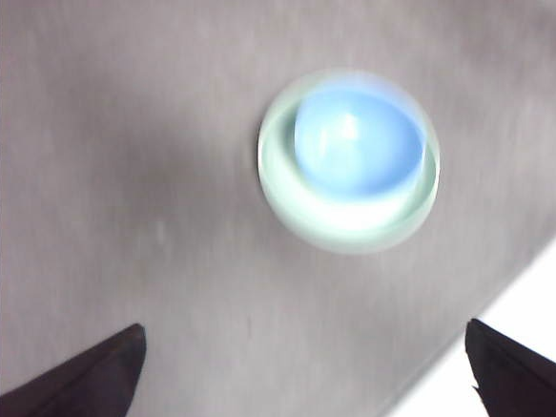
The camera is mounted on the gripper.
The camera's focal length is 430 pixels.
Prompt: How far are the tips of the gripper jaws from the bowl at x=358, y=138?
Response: 0.394m

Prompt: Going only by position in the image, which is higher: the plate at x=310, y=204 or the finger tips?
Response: the plate at x=310, y=204

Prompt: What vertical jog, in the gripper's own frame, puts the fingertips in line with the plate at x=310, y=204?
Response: down 0.067m

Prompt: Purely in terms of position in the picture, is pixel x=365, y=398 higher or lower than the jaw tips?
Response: lower

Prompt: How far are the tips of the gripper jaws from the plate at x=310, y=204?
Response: 0.346m

